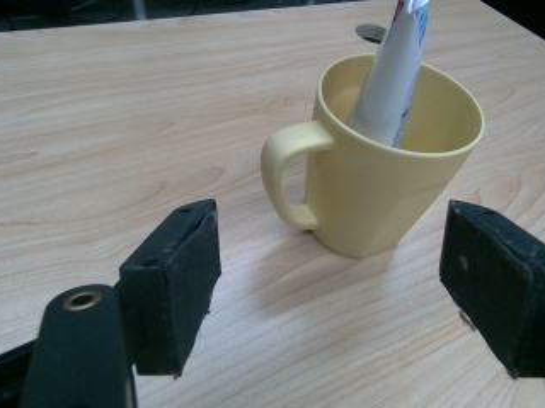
* **true distance pixel (240, 60) to the mug at (387, 160):** 26.1 cm
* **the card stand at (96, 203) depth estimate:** card stand not visible
* **measured distance pixel (97, 50) to pixel (372, 109):** 30.8 cm
* **the tube camera range:** 14.4 cm
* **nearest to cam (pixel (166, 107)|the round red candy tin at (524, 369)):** not in frame
